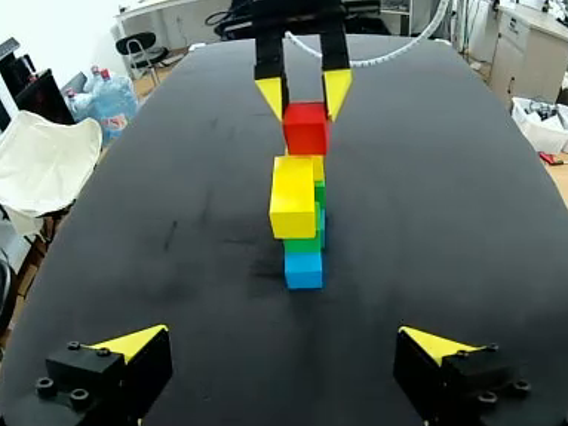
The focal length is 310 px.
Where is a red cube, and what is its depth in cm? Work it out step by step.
Location: (304, 118)
Endpoints: (306, 103), (306, 155)
Apparent size = 155 - 103 = 52 px
True size: about 4.0 cm
Distance = focal length * true size / apparent size = 310 * 4.0 / 52 = 23.8 cm
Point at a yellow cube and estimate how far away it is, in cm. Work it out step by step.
Location: (291, 192)
Endpoints: (272, 197), (313, 197)
Apparent size = 313 - 272 = 41 px
True size: about 3.0 cm
Distance = focal length * true size / apparent size = 310 * 3.0 / 41 = 22.7 cm
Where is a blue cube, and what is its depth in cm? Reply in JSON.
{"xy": [301, 266], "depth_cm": 25.1}
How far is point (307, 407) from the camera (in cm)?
20.4
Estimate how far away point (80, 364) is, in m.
0.061
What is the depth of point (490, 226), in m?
0.288
